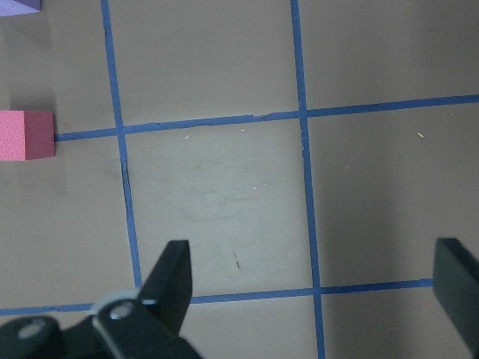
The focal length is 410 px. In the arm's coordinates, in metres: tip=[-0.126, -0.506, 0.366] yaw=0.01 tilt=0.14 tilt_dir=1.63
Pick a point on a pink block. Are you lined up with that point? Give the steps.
Pink block: at (26, 131)
Going straight down, the gripper lands at: (300, 159)
Error right in the picture ≈ -0.322 m
Error up in the picture ≈ 0.041 m
Picture right, in the arm's axes = (cos(yaw), sin(yaw)) = (cos(0.01), sin(0.01)) = (1.000, 0.010)
Picture up, in the arm's axes = (-sin(yaw), cos(yaw)) = (-0.010, 1.000)
Move = error right × picture right + error up × picture up = -0.322 × (1.000, 0.010) + 0.041 × (-0.010, 1.000) = (-0.322, 0.038) m
New position = tip + move = (-0.126, -0.506) + (-0.322, 0.038) = (-0.448, -0.468) m
Distance to move = √((-0.322)² + 0.038²) = 0.324 m
Lined up (within 0.02 m)? 0.324 ≥ 0.02, so no
